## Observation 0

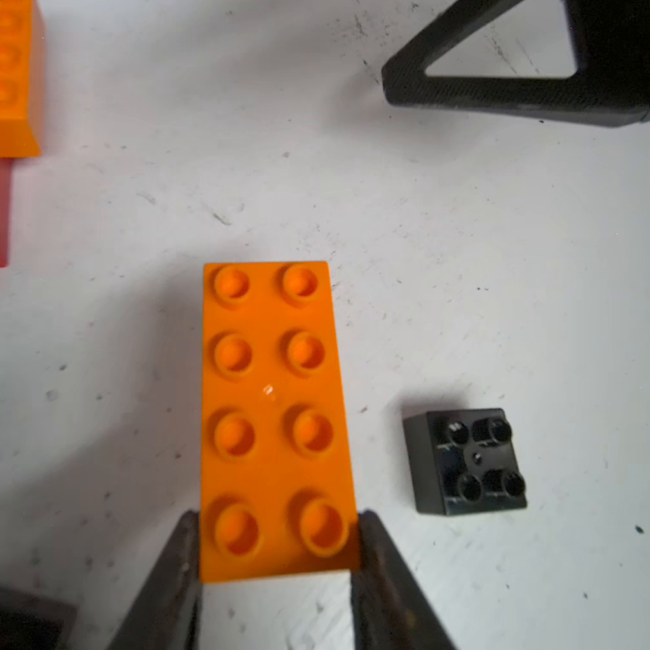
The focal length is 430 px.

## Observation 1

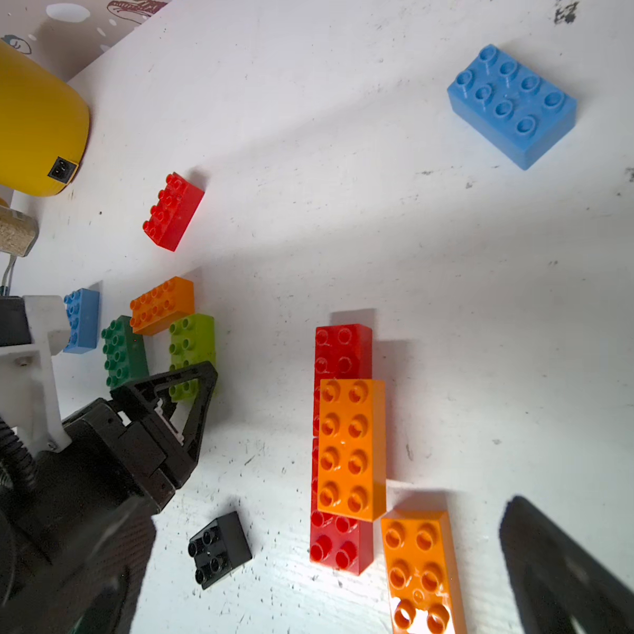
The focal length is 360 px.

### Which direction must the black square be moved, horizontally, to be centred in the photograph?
right

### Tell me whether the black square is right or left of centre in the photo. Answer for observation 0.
right

